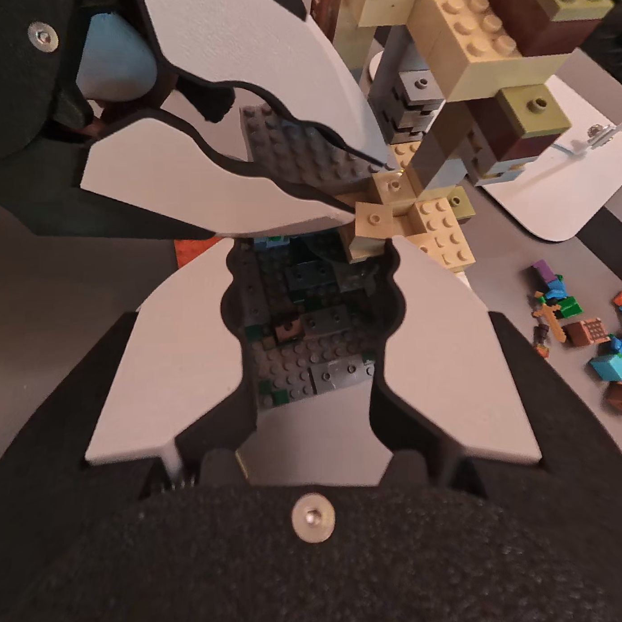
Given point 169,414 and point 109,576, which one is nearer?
point 109,576

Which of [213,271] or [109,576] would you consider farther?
[213,271]

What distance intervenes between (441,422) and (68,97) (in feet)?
0.375

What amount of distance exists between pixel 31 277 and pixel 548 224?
0.361m

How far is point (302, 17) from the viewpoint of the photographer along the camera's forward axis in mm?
89

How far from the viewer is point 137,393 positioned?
0.074m

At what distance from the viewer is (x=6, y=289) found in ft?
0.697

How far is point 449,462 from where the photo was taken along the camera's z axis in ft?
0.220

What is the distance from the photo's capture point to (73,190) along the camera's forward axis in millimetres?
98

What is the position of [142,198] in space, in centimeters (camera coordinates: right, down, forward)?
(-5.0, -3.4, 10.5)

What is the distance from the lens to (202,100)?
164 millimetres

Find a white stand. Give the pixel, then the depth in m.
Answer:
(558, 188), 0.286 m

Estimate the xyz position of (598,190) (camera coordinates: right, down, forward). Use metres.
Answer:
(0.241, -0.103, 0.291)

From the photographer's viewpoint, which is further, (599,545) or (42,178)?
(42,178)

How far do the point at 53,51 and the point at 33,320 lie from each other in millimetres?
179

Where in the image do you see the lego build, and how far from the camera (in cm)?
[456,29], 8.5 cm

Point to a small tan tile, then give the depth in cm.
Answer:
[374,219], 14.5 cm

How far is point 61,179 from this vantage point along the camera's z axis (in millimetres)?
95

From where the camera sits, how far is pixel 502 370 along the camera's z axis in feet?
0.255
